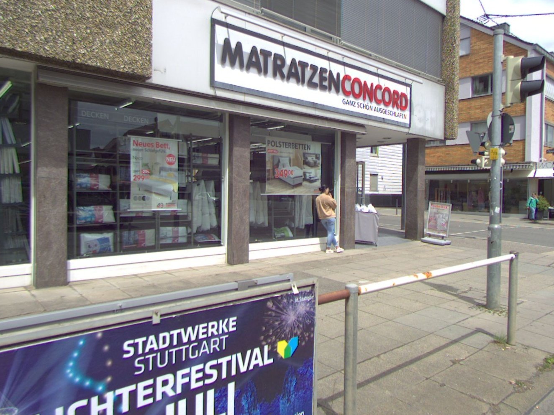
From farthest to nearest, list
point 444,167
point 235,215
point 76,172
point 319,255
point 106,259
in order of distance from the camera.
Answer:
point 444,167, point 319,255, point 235,215, point 76,172, point 106,259

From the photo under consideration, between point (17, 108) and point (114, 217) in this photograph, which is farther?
point (114, 217)

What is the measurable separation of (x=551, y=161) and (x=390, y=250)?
19.5 m

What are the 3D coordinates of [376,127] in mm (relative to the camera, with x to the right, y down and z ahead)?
(2541, -1974, 10622)

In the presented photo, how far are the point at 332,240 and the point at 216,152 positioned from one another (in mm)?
3205

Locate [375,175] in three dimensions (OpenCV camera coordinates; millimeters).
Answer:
(8284, -2600, 34989)

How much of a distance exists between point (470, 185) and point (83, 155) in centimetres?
3464

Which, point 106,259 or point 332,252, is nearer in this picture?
point 106,259

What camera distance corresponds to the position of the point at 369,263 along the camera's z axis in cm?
814

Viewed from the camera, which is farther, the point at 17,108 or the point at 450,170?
the point at 450,170

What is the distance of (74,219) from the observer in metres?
6.76

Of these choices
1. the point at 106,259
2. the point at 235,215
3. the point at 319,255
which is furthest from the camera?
the point at 319,255

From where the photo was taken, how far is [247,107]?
7495 millimetres

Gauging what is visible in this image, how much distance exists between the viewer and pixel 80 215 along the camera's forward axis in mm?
6814

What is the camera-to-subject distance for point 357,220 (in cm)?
1076

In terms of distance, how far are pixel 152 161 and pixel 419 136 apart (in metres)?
8.01

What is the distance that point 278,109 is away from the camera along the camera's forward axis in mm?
8035

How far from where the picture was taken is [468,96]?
26503 mm

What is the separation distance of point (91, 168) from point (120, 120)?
977 mm

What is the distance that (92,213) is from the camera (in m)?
6.92

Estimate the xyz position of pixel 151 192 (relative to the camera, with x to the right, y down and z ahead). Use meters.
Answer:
(-2.12, -0.25, 6.95)

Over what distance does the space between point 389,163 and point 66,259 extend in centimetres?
3237

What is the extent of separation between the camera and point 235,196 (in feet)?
25.1
